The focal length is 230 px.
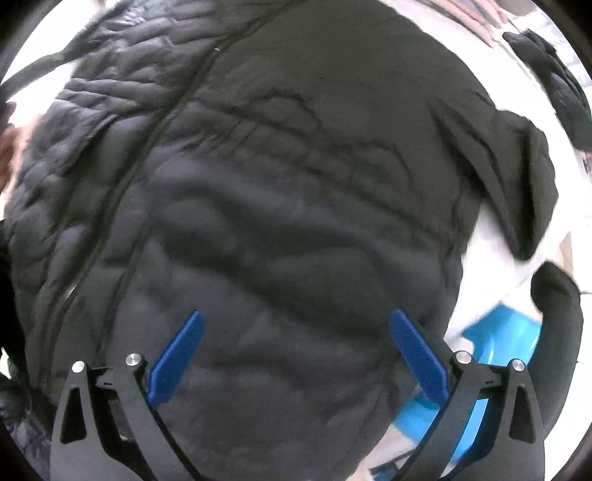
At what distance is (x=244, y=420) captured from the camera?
0.145m

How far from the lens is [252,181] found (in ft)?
0.543

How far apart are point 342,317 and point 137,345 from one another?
170 mm

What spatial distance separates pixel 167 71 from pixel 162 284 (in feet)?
0.664

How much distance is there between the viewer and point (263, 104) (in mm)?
167

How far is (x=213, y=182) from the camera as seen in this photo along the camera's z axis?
0.163m

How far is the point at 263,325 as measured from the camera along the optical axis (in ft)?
0.513

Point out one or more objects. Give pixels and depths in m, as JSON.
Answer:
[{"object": "jacket", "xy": [296, 167], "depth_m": 0.165}]

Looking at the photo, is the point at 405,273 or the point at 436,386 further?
the point at 405,273

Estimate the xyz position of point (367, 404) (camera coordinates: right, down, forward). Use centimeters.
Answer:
(6.0, 13.2, 15.0)

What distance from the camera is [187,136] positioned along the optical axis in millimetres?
165

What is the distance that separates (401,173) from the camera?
0.169 metres

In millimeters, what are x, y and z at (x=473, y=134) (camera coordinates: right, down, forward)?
(193, -122, 168)

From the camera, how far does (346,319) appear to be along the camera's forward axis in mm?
162

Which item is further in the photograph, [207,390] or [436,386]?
[207,390]

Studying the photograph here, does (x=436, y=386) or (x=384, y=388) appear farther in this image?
(x=384, y=388)

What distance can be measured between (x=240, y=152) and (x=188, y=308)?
12.6 centimetres

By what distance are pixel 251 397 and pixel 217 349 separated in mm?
48
